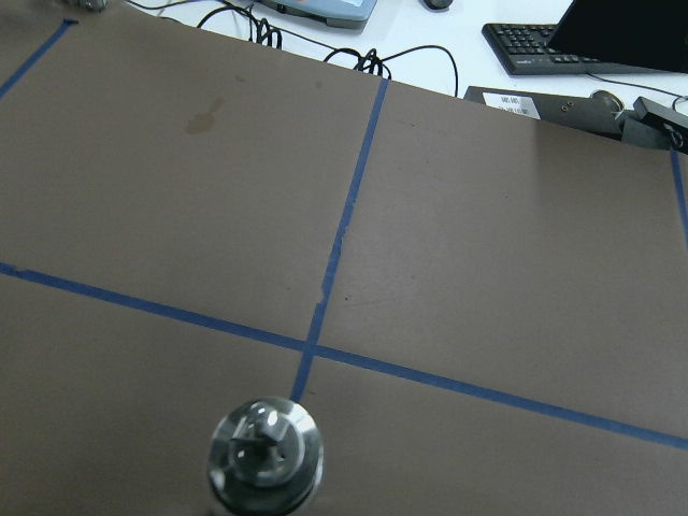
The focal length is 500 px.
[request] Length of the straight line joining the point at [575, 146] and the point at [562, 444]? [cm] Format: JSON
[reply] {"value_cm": 39.6}
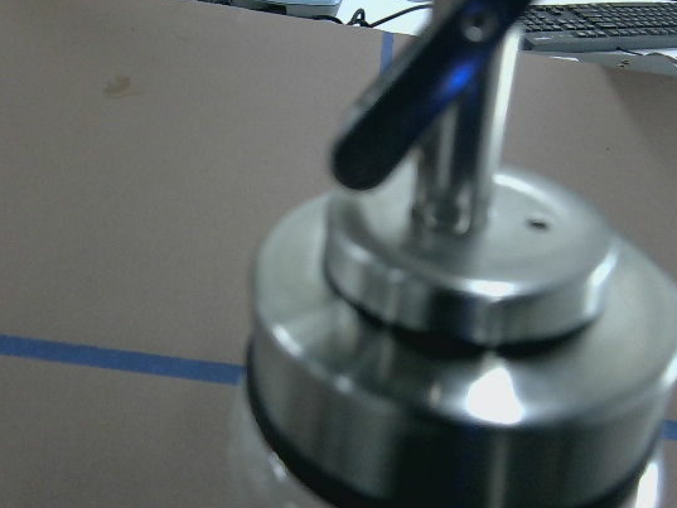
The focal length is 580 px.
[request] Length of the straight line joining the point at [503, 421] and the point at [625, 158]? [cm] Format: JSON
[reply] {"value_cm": 39.4}
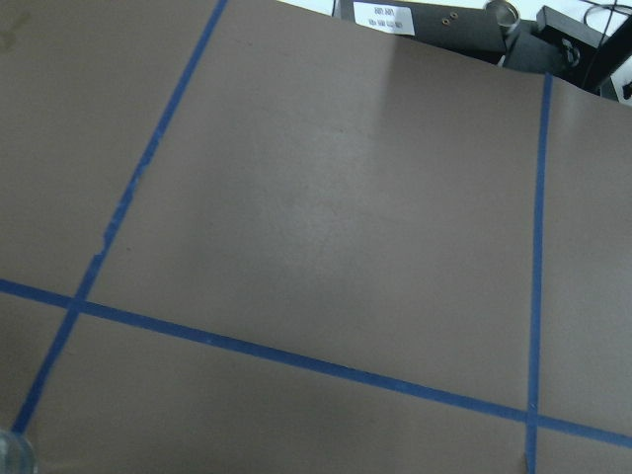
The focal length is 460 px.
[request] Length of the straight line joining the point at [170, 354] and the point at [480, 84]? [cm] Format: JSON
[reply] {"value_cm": 43.6}
